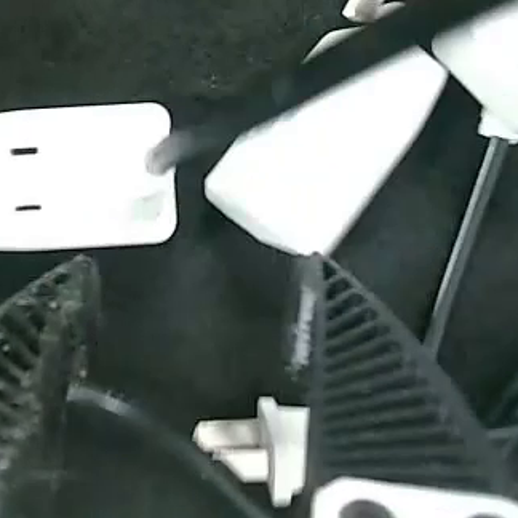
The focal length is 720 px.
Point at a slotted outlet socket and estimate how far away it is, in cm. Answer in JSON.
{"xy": [50, 200], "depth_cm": 15.5}
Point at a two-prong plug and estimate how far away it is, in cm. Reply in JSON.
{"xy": [253, 443], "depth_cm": 16.4}
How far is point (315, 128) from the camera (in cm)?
14.5
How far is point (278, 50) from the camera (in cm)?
17.2
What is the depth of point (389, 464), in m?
0.086
